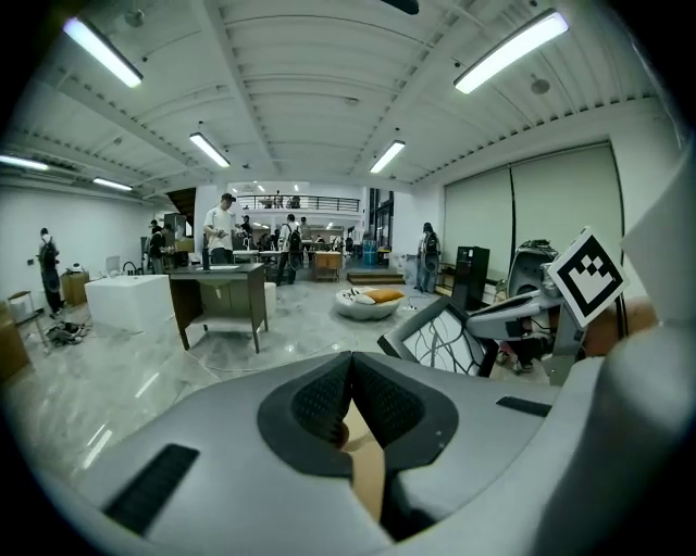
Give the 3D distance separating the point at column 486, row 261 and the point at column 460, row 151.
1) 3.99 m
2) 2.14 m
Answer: 2
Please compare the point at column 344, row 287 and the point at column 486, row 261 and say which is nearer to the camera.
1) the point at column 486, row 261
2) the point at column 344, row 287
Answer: 1
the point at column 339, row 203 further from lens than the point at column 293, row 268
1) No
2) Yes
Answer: 2
